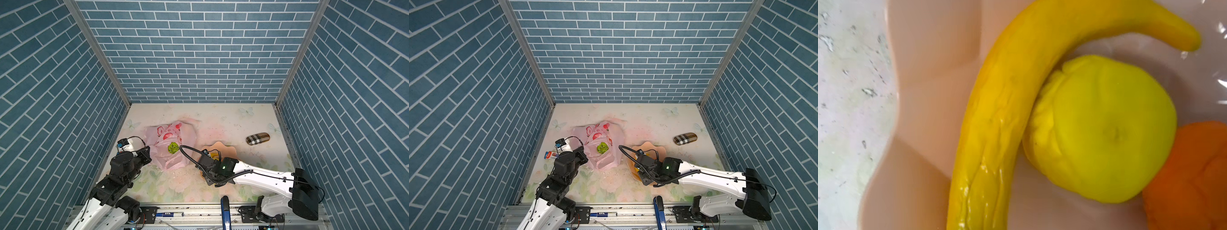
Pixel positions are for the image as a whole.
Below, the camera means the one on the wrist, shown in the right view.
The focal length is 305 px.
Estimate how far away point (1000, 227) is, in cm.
12.0
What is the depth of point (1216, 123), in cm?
13.7
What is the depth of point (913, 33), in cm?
13.0
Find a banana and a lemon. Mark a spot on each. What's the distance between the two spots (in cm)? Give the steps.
Banana: at (996, 115), depth ~ 12.1 cm
Lemon: at (1105, 128), depth ~ 12.5 cm
Offset across the image ~ 4.5 cm
Depth offset = 12.5 - 12.1 = 0.4 cm
Distance = sqrt(offset across the image**2 + depth offset**2) = sqrt(4.5**2 + 0.4**2) = 4.5 cm
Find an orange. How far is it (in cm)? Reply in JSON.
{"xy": [1218, 198], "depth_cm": 12.7}
